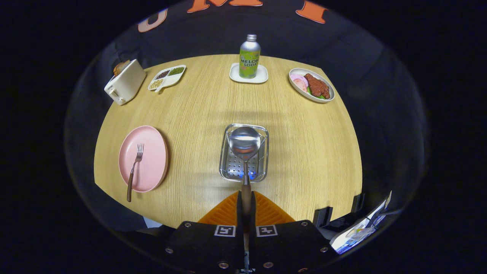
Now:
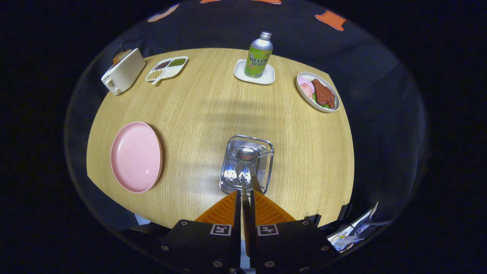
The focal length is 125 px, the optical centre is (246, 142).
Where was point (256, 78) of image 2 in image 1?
[250, 78]
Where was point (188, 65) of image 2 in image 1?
[187, 72]
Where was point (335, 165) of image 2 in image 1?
[339, 154]
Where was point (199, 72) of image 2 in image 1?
[197, 78]
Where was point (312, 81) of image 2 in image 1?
[305, 76]
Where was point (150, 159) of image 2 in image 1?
[156, 159]
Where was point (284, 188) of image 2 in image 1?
[288, 179]
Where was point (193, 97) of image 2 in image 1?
[194, 101]
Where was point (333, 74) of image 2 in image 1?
[325, 68]
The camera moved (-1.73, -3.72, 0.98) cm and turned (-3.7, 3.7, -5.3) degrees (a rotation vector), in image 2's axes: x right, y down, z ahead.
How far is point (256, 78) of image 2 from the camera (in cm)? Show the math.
In image 1: (250, 78)
Lens distortion: too large to triangulate
Estimated depth ≈ 35.5 cm
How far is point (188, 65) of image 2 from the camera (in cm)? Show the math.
In image 1: (187, 72)
Lens distortion: too large to triangulate
Estimated depth ≈ 35.0 cm
